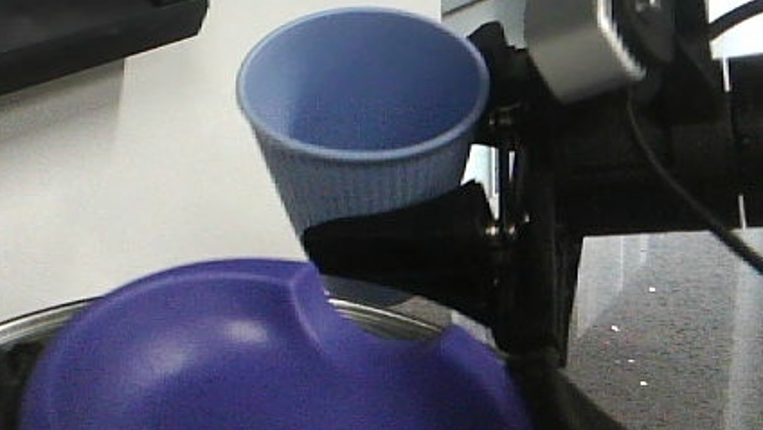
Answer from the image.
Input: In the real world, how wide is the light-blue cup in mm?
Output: 86
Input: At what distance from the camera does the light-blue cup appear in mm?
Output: 368
